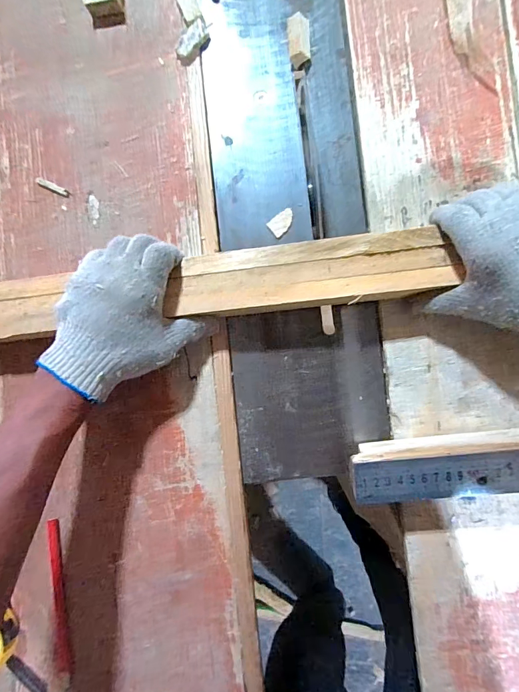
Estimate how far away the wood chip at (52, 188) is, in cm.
41.1
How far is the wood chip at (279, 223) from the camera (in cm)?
38.5
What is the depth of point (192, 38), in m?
0.40
